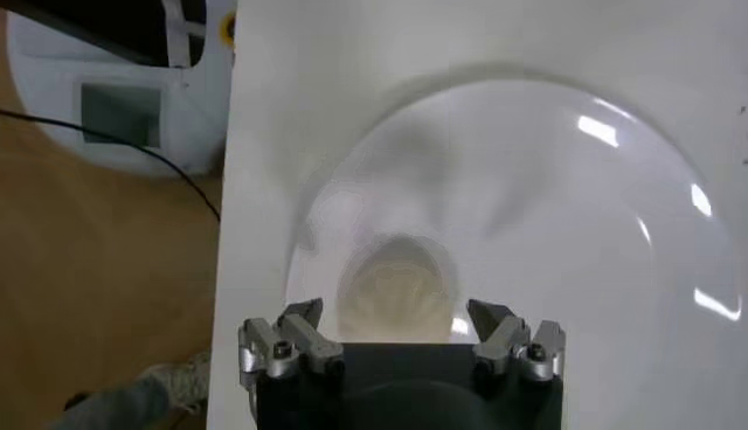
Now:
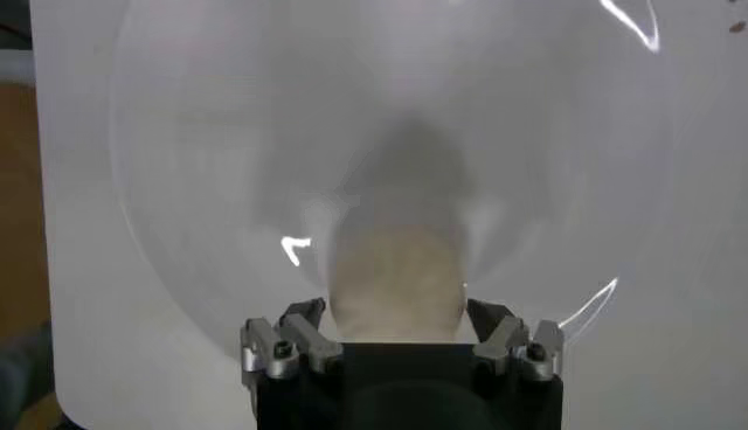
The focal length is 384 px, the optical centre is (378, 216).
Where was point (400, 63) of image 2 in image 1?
[508, 241]
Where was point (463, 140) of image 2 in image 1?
[558, 303]
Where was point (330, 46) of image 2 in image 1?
[454, 227]
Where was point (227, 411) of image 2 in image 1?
out of view
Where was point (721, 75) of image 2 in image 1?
out of view
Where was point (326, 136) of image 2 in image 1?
[447, 297]
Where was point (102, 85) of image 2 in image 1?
[269, 250]
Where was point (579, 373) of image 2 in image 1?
out of view
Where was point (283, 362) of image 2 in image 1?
on the gripper
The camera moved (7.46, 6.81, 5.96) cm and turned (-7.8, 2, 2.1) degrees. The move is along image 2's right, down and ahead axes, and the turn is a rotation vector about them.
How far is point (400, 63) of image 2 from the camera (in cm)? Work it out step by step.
Same point in image 1: (508, 241)
Lens distortion: small
Without the rotation = (508, 241) rotated by (7.8, -2, -2.1) degrees = (493, 184)
Shift in y = 184 − 63 = 121 px
Pixels from centre = 184 − 216 = -32 px
Depth = (focal length × move down − pixels from centre × move ahead) ÷ shift = (384 × 6.81 − (-32) × 5.96) ÷ 121 = (2615.04 − (-190.72)) ÷ 121 = 2805.76 ÷ 121 = 23.2 cm
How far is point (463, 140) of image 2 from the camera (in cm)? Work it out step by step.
Same point in image 1: (558, 303)
Lens distortion: small
Without the rotation = (558, 303) rotated by (7.8, -2, -2.1) degrees = (541, 242)
Shift in y = 242 − 140 = 102 px
Pixels from centre = 242 − 216 = 26 px
Depth = (focal length × move down − pixels from centre × move ahead) ÷ shift = (384 × 6.81 − 26 × 5.96) ÷ 102 = (2615.04 − 154.96) ÷ 102 = 2460.08 ÷ 102 = 24.1 cm
